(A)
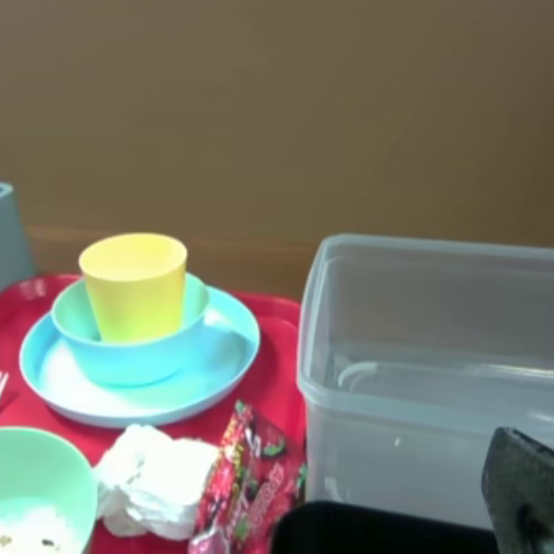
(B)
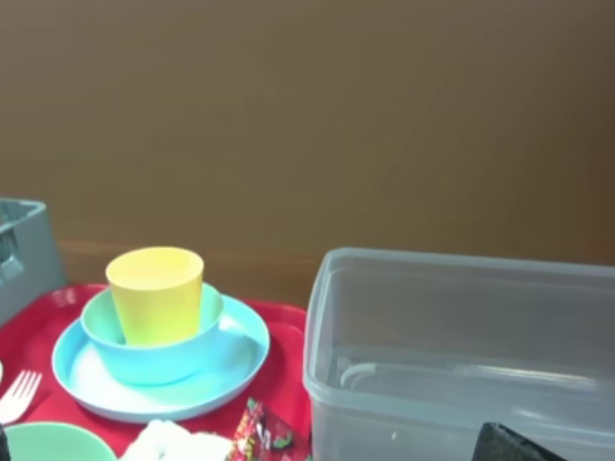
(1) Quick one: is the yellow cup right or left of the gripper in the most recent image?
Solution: Left.
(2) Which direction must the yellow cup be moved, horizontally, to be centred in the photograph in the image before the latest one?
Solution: Right.
